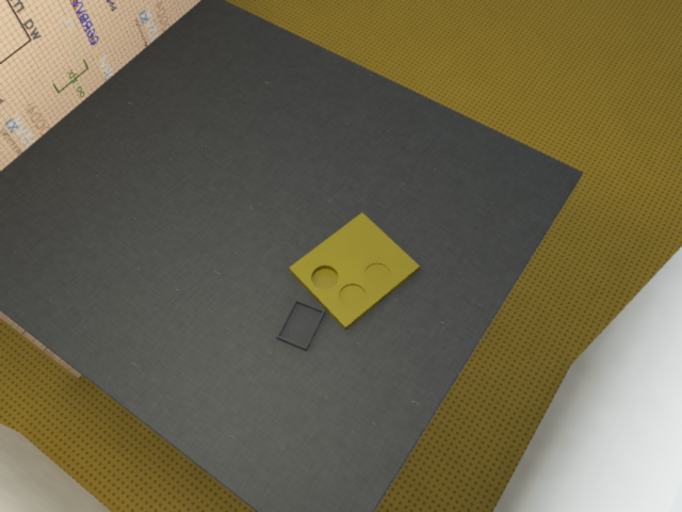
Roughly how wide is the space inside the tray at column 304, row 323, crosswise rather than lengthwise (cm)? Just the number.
5
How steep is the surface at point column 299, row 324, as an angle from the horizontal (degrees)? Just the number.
0
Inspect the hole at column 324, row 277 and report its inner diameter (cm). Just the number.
5
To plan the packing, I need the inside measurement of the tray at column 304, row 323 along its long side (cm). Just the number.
7
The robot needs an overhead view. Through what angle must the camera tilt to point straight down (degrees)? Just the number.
29
